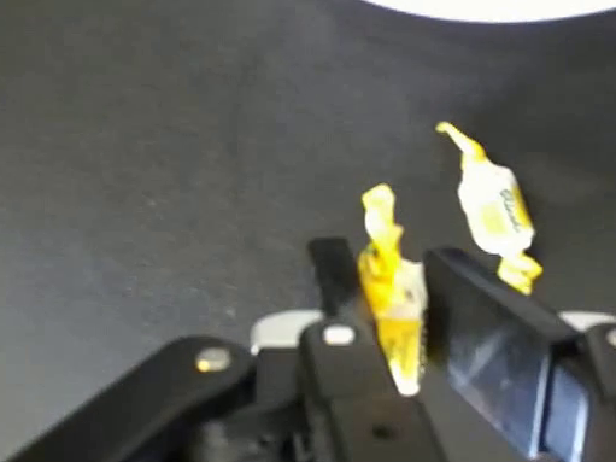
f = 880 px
Input: Depth of the loose candy at column 498, row 208 from the viewer? Tell me briefly.
Output: About 25.1 cm from the camera.
Input: distance camera the wrapped candy at column 391, row 298
Answer in a sentence.
Output: It's about 16.5 cm away.
Input: Distance, the surface at column 236, row 12 to the loose candy at column 498, row 208? Tell me briefly.
Output: Around 9.9 cm.
Input: Give an estimate of the distance between the wrapped candy at column 391, row 298 and the surface at column 88, row 113. Answer in a sentence.
Output: I'd say 16.9 cm.
Input: Give the depth of the surface at column 83, row 257 relative to the camera. Tell me briefly.
Output: 31.4 cm or so.
Input: How far is the surface at column 72, row 253 away from the surface at column 127, row 167? Tell me briefly.
Output: roughly 4.1 cm
Input: What distance separates the surface at column 297, row 379 from the surface at column 83, row 257? Tell me briefly.
Output: Around 20.4 cm.
